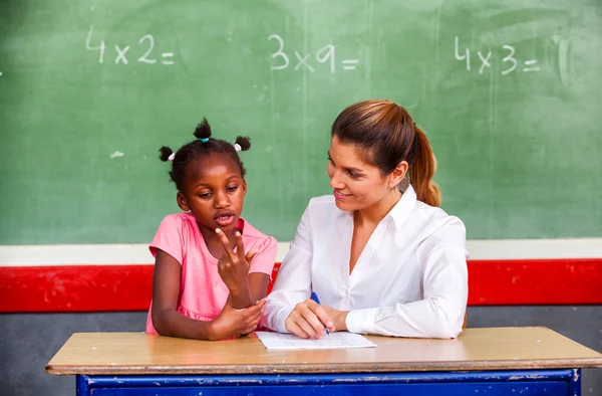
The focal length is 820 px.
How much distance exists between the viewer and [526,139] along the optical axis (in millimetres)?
3285

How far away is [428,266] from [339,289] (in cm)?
30

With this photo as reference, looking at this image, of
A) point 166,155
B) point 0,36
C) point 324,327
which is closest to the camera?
point 324,327

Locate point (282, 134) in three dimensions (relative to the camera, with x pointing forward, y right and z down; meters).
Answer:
(3.24, -0.07, -0.25)

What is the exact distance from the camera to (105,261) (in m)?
3.19

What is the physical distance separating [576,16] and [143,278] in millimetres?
2008

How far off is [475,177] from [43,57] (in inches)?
69.4

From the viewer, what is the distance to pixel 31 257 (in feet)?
10.4

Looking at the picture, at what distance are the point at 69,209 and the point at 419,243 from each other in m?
1.53

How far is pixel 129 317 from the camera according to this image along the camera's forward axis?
3227 millimetres

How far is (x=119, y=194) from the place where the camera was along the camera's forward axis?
3.21 m

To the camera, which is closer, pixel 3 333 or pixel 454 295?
pixel 454 295

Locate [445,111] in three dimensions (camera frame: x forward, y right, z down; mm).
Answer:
(3264, 579, -347)

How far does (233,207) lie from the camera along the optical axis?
2352 millimetres

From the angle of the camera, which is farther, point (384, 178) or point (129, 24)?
point (129, 24)

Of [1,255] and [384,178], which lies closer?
[384,178]

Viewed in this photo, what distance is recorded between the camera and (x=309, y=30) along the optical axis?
10.5 feet

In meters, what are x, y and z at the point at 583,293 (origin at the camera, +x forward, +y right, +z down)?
(3.25, 1.12, 0.38)

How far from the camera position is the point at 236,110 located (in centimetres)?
322

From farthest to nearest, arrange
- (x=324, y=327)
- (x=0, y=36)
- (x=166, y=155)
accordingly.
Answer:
(x=0, y=36) → (x=166, y=155) → (x=324, y=327)

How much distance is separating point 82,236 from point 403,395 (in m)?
1.82

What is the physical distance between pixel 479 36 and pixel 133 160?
4.76 feet

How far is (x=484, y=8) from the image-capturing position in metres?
3.25
